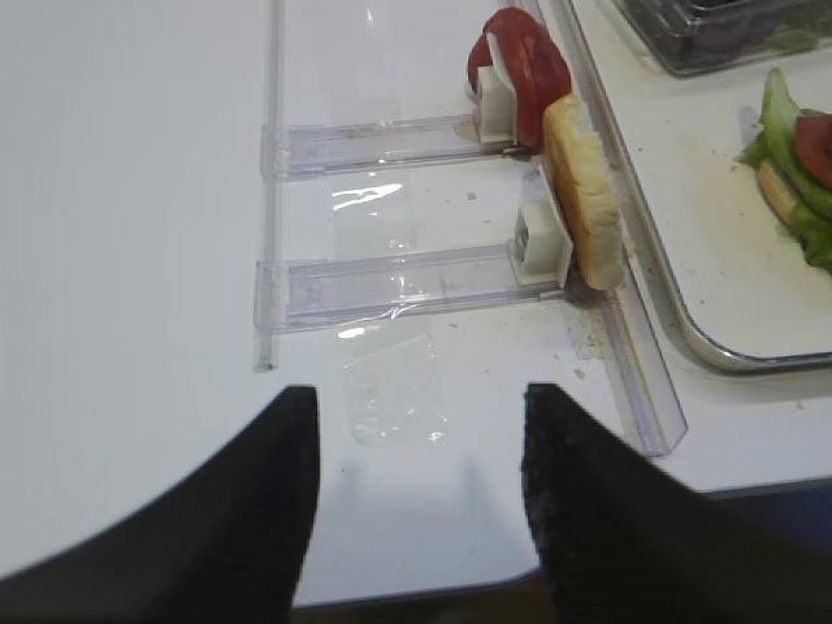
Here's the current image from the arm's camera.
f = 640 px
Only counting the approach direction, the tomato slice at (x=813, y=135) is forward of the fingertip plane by 22.2 cm.
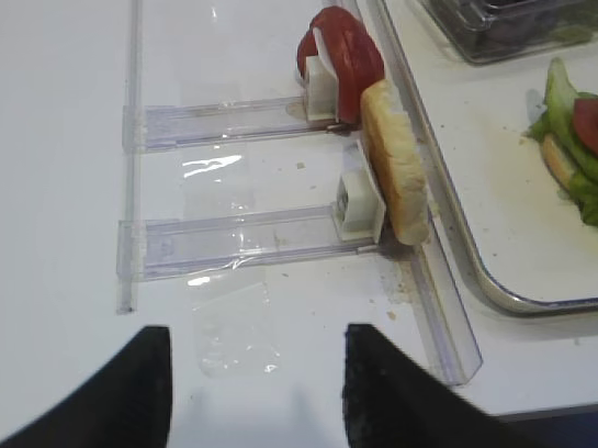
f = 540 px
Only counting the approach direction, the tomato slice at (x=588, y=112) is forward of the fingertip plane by 22.4 cm.
